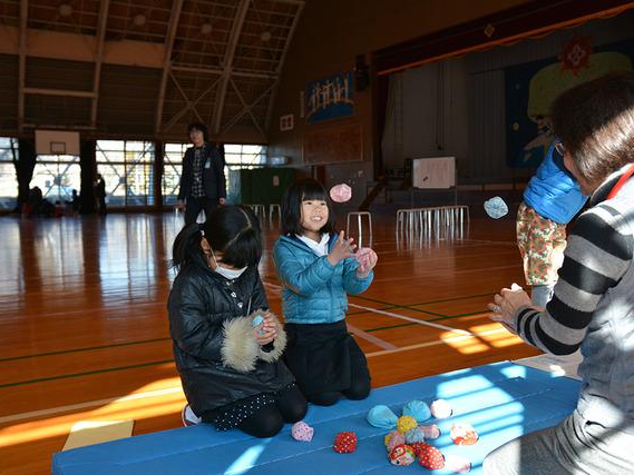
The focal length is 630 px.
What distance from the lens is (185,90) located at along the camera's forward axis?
847 inches

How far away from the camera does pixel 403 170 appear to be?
17602 mm

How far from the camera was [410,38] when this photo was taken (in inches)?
624

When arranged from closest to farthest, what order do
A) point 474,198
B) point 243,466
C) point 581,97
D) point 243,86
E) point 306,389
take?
point 581,97 < point 243,466 < point 306,389 < point 474,198 < point 243,86

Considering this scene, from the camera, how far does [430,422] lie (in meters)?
2.31

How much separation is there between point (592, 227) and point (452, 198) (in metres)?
16.1

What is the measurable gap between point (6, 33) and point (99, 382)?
18.6 metres

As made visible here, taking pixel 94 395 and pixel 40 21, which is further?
pixel 40 21

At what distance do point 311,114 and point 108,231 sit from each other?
31.6 ft

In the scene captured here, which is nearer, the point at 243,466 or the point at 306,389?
the point at 243,466

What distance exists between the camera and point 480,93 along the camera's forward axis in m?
18.4

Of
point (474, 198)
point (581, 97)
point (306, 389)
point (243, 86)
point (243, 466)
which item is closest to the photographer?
point (581, 97)

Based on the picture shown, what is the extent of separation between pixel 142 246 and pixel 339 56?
11.4 meters

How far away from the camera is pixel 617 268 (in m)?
1.12

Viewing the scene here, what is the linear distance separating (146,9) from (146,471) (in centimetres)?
1928

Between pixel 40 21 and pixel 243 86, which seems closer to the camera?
pixel 40 21

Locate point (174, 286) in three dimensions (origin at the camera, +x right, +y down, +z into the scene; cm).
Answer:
(-52, 18, 227)

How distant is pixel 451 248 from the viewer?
866 centimetres

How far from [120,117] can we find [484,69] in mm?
12090

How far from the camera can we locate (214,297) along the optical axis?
231cm

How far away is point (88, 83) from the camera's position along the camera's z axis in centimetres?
2039

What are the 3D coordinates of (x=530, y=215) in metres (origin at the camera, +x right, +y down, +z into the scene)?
(1.04, -0.11, 3.05)

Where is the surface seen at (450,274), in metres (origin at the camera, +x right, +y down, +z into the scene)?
(1.33, 0.37, 6.23)
